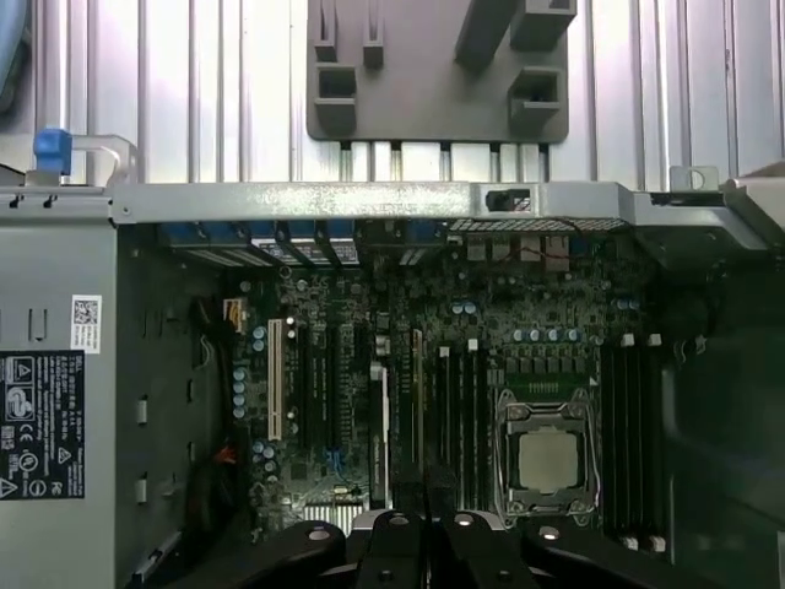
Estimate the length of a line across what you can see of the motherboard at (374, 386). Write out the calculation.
True size ≈ 27.2 cm
Edge pixels: (233, 392), (600, 378)
Size in the image = √((600 − 233)² + (392 − 378)²) = 367 px
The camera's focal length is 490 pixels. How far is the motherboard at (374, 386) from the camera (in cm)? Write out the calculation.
Depth = focal length × true size / size in the image = 490 × 27.2 / 367 = 36.3 cm
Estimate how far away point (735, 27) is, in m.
0.399
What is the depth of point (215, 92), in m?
0.382
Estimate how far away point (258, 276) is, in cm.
35.9
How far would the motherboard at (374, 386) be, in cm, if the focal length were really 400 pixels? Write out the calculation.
Depth = focal length × true size / size in the image = 400 × 27.2 / 367 = 29.6 cm
